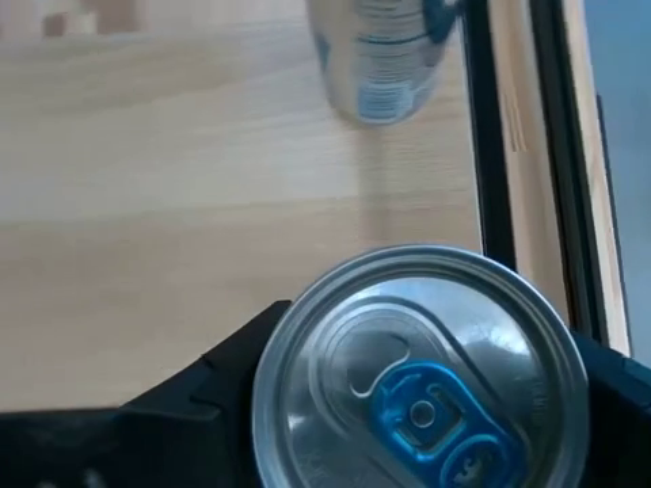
1. So how far away from us is the can seen at (419, 388) in this picture?
Options: 20 mm | 70 mm | 37 mm | 10 mm
70 mm
